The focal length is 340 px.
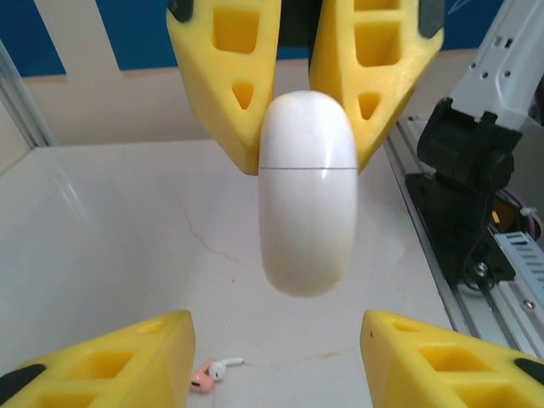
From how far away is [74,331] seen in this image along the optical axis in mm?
347

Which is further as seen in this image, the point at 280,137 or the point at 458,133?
the point at 458,133

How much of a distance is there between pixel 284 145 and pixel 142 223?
0.454 metres

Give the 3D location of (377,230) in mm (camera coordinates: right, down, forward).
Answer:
(135, 35, 429)

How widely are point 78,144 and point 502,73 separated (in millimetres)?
795

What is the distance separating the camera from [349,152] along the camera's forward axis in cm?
6.6

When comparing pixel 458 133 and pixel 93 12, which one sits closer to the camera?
pixel 458 133

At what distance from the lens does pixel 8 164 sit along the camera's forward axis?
67.5 cm

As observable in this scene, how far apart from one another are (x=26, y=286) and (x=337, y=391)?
1.240 ft

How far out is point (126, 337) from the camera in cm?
7.3

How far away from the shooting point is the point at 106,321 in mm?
354

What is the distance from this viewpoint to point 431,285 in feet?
1.173

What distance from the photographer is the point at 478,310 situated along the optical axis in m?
0.329

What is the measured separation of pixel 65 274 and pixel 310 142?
0.449 metres

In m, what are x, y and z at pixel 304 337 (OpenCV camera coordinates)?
(0.031, 0.129, 0.323)

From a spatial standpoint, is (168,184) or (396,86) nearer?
(396,86)

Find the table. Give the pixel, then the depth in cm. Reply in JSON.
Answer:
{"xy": [102, 238], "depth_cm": 46.0}

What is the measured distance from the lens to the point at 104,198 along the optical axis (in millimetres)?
535
